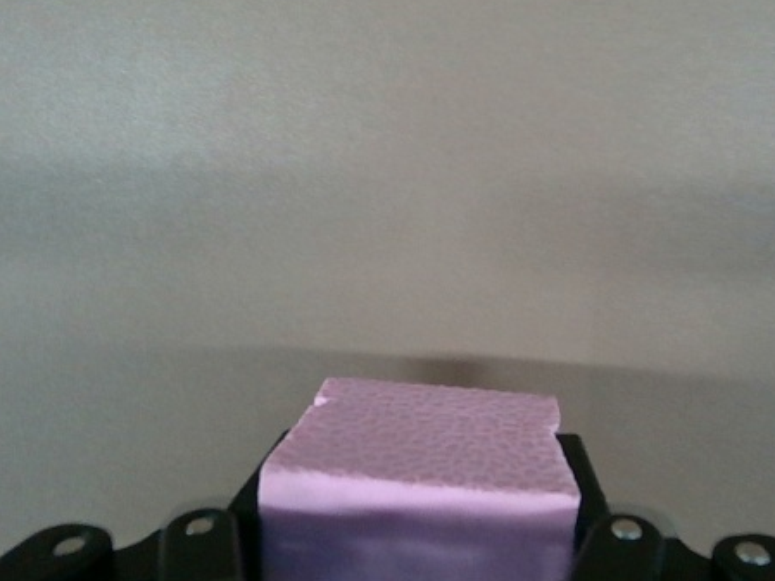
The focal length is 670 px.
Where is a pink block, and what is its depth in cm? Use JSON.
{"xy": [420, 506], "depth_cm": 11.8}
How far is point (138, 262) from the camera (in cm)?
21.7
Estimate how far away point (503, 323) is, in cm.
21.4
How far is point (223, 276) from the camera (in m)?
0.217
